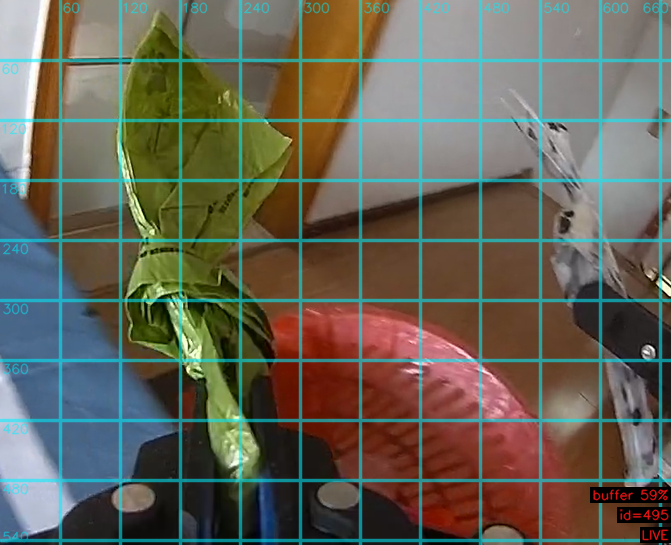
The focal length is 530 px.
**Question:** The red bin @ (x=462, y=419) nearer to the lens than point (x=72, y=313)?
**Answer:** no

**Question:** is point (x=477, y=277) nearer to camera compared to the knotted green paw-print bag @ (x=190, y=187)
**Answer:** no

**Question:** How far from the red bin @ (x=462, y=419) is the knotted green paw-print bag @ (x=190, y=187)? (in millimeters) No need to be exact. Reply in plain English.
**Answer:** From the knotted green paw-print bag @ (x=190, y=187) to the red bin @ (x=462, y=419) it is 403 mm.

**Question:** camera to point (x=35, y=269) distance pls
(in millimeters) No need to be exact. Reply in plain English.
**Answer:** Point (x=35, y=269) lies at roughly 323 mm from the camera.

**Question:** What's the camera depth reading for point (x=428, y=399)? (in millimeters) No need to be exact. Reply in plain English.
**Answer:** The camera sees point (x=428, y=399) at a depth of 485 mm.

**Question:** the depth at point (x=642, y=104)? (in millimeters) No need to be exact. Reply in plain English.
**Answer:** Seen from the camera, point (x=642, y=104) lies at a depth of 4715 mm.

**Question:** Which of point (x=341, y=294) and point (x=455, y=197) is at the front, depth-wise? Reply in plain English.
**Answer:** Measured from the camera, the closer of point (x=341, y=294) and point (x=455, y=197) is point (x=341, y=294).

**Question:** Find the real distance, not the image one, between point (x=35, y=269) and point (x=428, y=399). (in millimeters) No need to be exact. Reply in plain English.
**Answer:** The straight-line distance between point (x=35, y=269) and point (x=428, y=399) is 357 mm.

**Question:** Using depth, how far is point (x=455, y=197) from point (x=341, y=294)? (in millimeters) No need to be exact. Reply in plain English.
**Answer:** The distance separating point (x=455, y=197) and point (x=341, y=294) is roughly 1468 mm.

